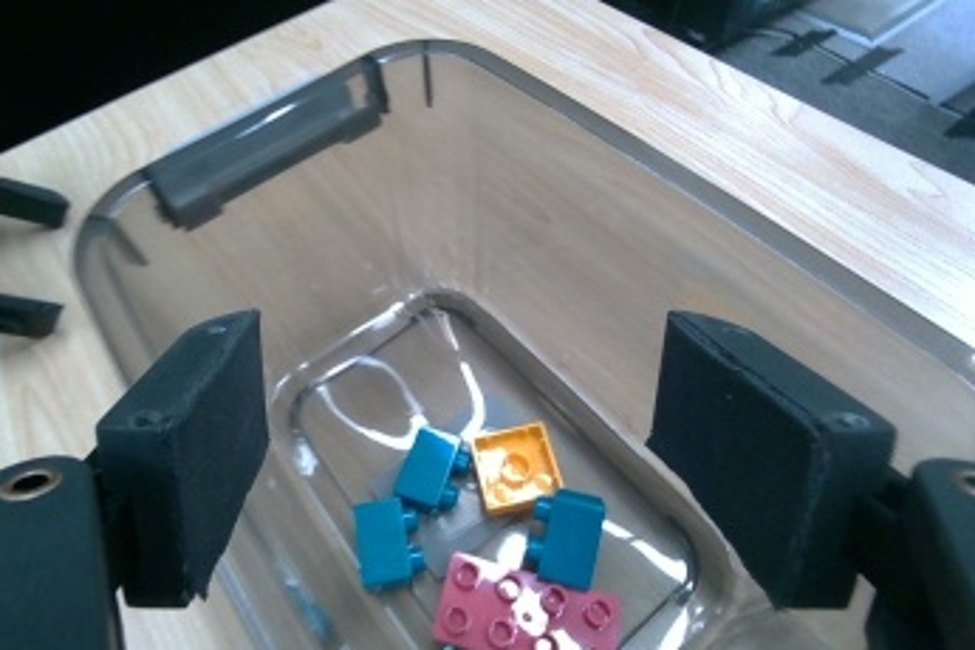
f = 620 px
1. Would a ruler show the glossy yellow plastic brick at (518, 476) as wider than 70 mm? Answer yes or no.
no
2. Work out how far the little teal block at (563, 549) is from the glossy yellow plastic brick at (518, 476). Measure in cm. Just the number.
3.5
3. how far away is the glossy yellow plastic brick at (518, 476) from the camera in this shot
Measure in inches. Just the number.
9.9
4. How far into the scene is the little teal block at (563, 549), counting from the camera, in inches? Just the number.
8.9
